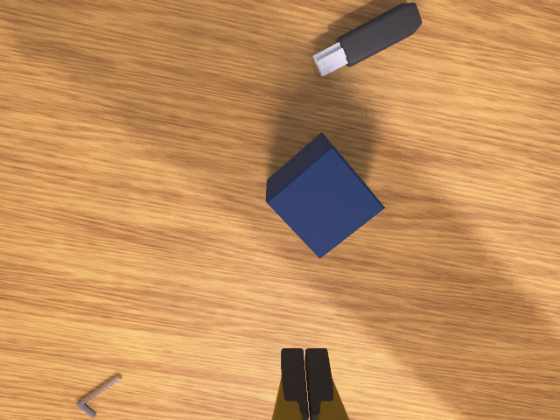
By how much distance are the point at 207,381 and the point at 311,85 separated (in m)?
0.219

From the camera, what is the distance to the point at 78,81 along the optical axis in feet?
0.715

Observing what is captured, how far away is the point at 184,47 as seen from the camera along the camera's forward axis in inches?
8.38

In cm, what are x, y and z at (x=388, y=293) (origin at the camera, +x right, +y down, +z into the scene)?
(7.3, 5.7, 26.7)

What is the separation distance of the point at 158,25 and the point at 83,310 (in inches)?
7.42

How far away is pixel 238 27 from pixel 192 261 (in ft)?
0.468

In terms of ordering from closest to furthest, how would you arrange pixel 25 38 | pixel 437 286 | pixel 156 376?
pixel 25 38, pixel 437 286, pixel 156 376

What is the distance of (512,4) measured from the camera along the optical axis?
0.684 ft

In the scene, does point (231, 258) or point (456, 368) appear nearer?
point (231, 258)

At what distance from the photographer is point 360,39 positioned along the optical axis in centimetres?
20.2

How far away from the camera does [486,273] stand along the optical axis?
0.863 ft

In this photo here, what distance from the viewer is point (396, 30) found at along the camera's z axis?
20.0cm

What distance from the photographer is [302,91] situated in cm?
22.2

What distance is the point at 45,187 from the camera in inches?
9.36

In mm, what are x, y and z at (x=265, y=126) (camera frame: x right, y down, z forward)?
(-8, -48, 228)

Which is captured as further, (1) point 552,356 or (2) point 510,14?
(1) point 552,356
